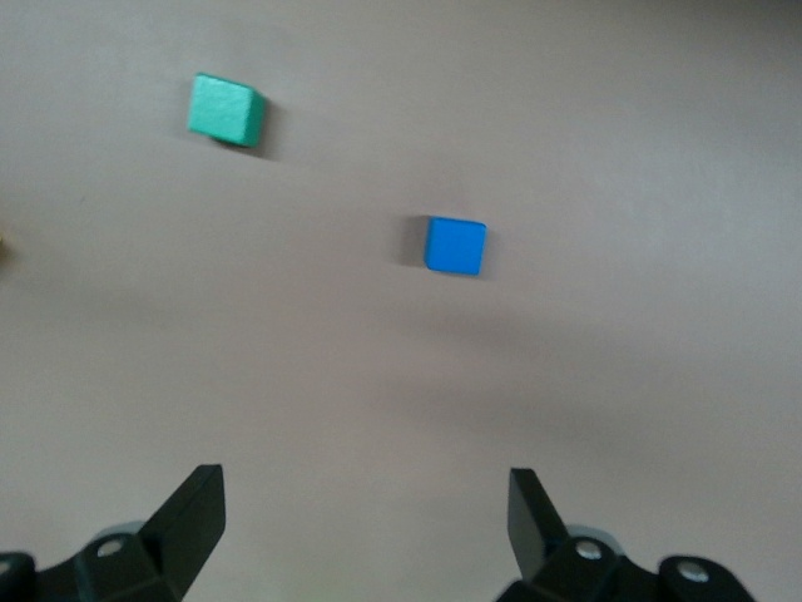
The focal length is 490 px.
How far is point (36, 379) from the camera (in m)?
0.510
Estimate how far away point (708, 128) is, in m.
0.494
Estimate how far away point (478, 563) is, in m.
0.599
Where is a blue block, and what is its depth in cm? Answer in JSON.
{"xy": [455, 241], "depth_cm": 46.0}
